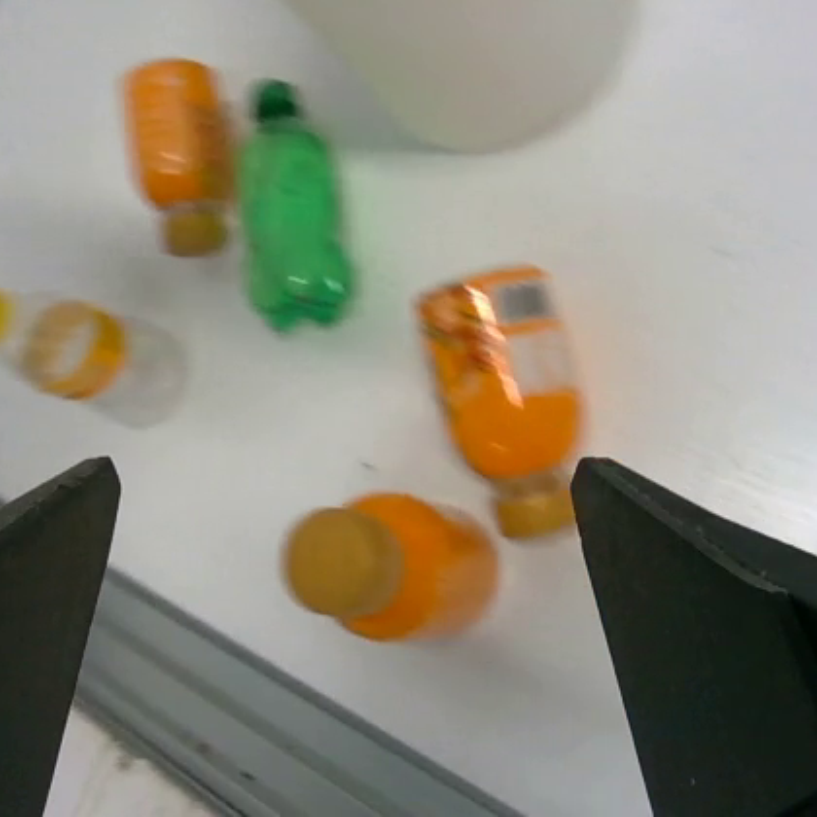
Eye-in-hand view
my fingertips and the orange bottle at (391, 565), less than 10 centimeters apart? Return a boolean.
False

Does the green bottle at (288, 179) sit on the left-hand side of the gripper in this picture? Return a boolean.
True

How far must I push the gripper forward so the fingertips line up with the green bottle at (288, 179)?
Around 29 centimeters

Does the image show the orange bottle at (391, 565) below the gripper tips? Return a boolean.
True

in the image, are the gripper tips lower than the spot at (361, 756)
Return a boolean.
False

